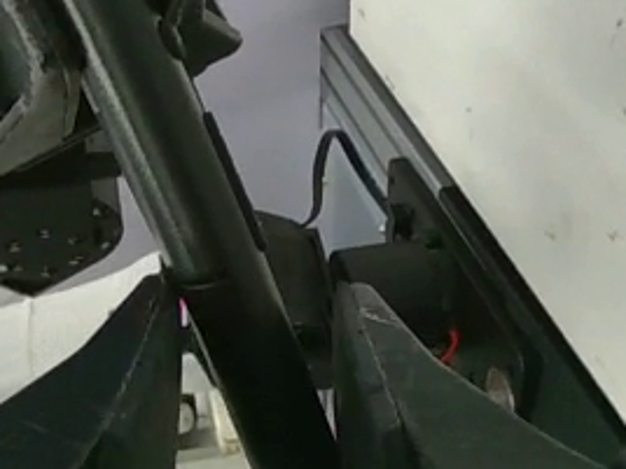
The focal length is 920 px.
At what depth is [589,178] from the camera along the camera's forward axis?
14.29 inches

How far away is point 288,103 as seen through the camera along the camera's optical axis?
0.777 m

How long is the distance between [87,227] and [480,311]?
21.8 centimetres

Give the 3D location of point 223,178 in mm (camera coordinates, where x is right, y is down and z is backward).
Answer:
(-12, -8, -126)

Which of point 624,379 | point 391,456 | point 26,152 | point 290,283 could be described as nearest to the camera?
point 391,456

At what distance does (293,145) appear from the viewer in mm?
802

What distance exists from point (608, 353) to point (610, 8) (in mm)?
133

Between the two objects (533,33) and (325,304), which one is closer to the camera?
(533,33)

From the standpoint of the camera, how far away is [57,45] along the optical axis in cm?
12.4

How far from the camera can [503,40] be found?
42.0cm

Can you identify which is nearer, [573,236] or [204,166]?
[204,166]

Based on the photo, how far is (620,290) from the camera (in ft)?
1.152

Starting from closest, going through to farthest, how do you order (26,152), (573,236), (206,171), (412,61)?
(206,171) → (26,152) → (573,236) → (412,61)

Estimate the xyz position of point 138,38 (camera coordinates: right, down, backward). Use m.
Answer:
(-0.023, -0.026, -0.121)

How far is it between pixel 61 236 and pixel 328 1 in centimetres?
45.5

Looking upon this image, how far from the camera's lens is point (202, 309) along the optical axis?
0.126 m

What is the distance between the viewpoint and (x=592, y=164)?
359 mm

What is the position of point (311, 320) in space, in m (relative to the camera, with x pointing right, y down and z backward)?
(-0.001, 0.043, -0.463)

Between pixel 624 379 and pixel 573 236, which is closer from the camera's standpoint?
pixel 624 379

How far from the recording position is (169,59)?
0.124 m

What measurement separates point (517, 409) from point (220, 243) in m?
0.344

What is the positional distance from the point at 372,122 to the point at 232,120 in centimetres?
17.3
